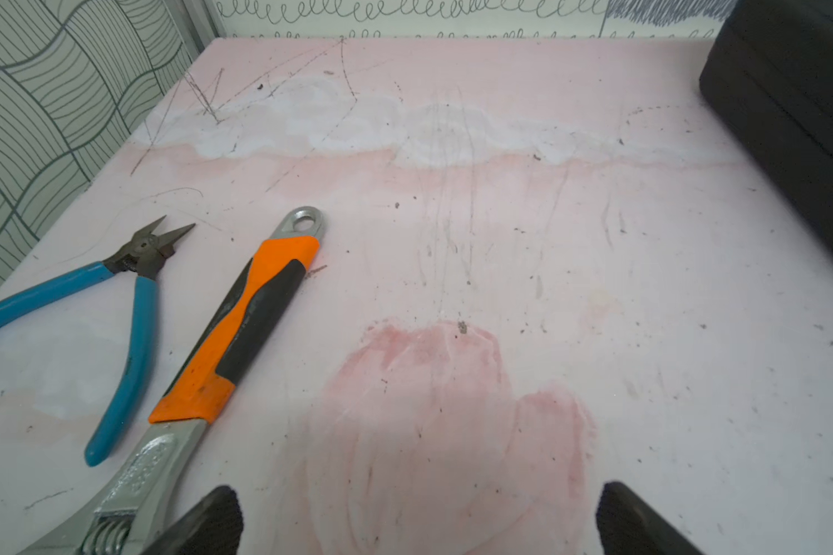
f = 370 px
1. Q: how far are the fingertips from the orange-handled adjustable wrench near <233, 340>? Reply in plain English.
approx 4.3 inches
